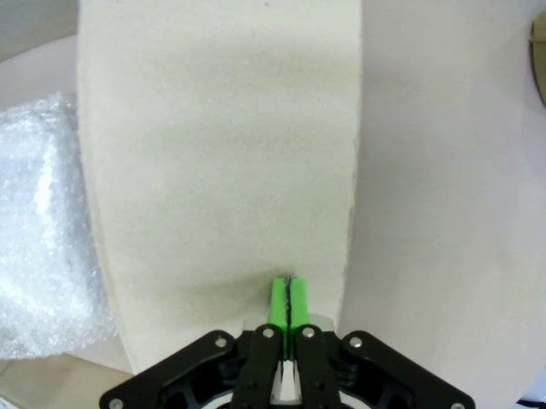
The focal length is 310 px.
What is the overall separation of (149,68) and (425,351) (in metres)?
0.287

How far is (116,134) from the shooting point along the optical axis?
0.132 m

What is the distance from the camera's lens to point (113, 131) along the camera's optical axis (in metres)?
0.132

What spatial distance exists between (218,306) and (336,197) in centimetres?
8.3

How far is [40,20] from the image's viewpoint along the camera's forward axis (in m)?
0.187

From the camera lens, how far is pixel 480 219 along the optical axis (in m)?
0.195

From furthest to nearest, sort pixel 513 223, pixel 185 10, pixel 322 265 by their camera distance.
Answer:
pixel 513 223 > pixel 322 265 > pixel 185 10

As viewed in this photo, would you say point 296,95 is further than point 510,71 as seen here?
No

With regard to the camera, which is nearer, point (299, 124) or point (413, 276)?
point (299, 124)

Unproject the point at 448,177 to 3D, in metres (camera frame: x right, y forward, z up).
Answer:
(0.120, 0.191, 0.019)

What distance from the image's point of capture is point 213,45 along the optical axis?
0.123 metres

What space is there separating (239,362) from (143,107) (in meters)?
0.113

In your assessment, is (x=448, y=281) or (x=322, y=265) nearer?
(x=322, y=265)

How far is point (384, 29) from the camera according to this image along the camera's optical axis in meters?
0.170

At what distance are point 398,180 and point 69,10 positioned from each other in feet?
0.947

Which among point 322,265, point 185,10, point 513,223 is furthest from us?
point 513,223

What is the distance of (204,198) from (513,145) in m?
0.213

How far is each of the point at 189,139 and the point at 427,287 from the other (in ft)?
0.647

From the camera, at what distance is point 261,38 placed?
4.84 inches

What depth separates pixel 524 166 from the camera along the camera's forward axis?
18.0 cm

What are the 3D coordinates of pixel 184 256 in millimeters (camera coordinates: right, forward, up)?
(-44, 150, -26)

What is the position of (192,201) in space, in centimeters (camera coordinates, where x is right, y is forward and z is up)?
(-3.7, 14.2, 0.1)

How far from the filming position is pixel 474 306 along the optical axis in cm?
21.4
